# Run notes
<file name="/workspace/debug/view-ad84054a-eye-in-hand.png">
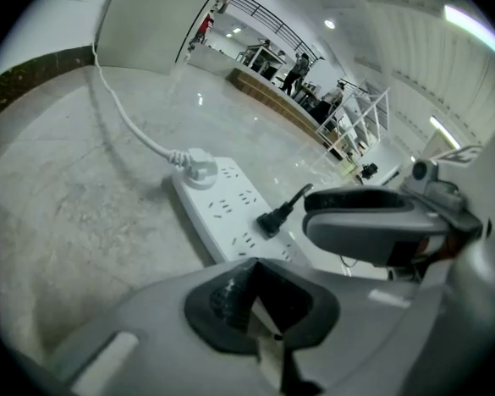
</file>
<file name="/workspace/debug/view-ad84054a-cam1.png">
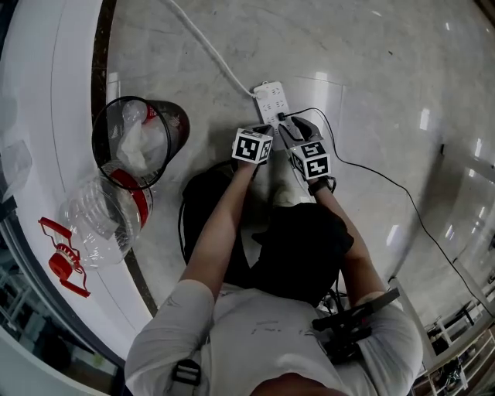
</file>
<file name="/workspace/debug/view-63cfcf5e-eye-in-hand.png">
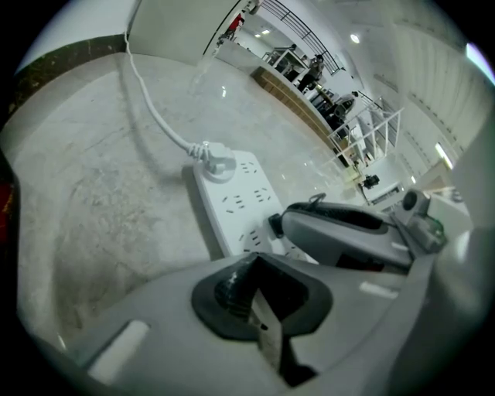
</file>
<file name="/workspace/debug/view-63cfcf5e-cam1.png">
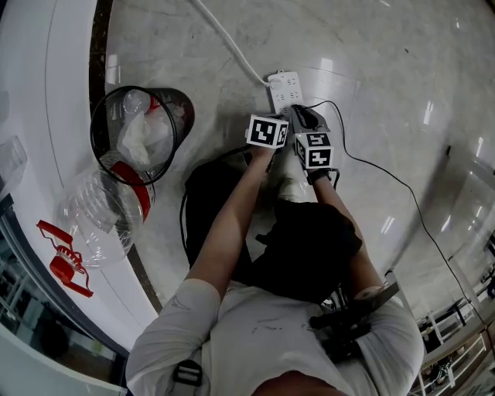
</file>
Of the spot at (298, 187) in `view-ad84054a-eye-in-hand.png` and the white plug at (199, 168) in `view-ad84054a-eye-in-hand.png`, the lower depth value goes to the white plug at (199, 168) in `view-ad84054a-eye-in-hand.png`.
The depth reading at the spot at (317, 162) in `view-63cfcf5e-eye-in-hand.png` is 577 mm.
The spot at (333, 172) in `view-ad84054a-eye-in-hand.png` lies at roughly 891 mm from the camera.
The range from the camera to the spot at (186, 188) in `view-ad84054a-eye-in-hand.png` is 126 mm.
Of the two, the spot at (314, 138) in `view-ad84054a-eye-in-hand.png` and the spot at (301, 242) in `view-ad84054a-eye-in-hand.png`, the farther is the spot at (314, 138) in `view-ad84054a-eye-in-hand.png`.
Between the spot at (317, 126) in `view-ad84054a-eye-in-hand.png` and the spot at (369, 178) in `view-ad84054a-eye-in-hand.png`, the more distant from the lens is the spot at (369, 178) in `view-ad84054a-eye-in-hand.png`.
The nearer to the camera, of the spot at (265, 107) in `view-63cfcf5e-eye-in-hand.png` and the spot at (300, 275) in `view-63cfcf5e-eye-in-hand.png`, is the spot at (300, 275) in `view-63cfcf5e-eye-in-hand.png`.
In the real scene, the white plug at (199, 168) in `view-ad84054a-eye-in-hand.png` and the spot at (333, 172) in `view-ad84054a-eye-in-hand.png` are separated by 1073 mm, point to point.
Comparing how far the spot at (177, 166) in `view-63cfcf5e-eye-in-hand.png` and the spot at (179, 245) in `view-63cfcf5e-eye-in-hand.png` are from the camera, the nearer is the spot at (179, 245) in `view-63cfcf5e-eye-in-hand.png`.
